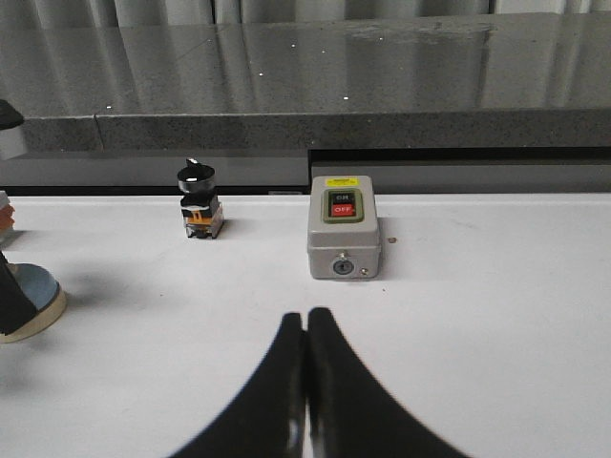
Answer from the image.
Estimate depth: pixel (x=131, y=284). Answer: 40.5 centimeters
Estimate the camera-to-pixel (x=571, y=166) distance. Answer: 49.2 centimeters
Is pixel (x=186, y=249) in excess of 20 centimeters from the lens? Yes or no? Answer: Yes
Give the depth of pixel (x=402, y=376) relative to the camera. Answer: 30.9 centimeters
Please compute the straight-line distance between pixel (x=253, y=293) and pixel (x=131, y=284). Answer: 10.8 centimeters
